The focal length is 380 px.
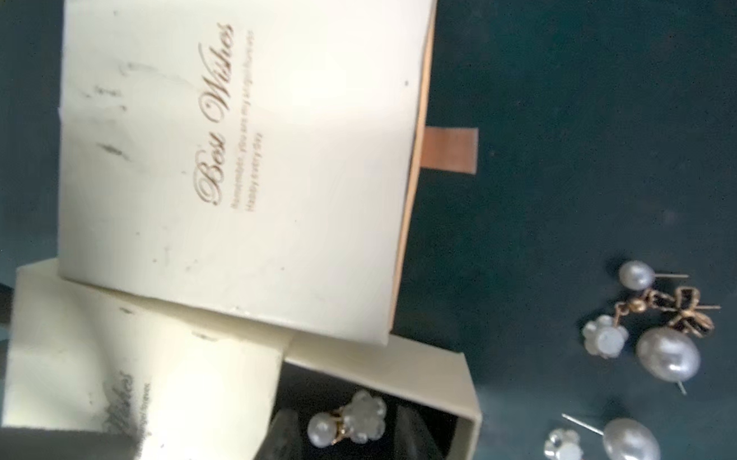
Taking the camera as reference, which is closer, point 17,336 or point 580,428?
point 17,336

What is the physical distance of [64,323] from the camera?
9.5 cm

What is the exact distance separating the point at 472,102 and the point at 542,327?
69 millimetres

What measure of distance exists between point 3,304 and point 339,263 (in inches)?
4.13

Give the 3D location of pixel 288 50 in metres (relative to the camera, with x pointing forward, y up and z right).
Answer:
(0.085, 0.039, -0.019)

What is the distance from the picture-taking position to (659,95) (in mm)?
116

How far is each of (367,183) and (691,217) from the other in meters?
0.099

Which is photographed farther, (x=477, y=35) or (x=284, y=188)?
(x=477, y=35)

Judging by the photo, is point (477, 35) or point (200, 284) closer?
point (200, 284)

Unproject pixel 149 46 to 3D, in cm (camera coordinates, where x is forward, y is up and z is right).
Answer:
(8.6, 4.2, -5.4)

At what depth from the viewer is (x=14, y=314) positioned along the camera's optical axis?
96 millimetres

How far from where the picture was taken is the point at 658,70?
0.379 ft

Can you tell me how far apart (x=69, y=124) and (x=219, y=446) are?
0.287 feet

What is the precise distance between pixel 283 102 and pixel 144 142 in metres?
0.037

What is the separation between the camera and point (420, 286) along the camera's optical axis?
0.127 m

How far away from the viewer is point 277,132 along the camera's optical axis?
8.7cm

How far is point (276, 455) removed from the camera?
0.080 metres

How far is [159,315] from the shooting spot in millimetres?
93

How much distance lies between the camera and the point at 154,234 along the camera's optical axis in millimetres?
91

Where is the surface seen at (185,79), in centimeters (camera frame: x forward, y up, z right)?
(8.7, 3.4, -4.5)

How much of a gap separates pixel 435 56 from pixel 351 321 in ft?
0.260
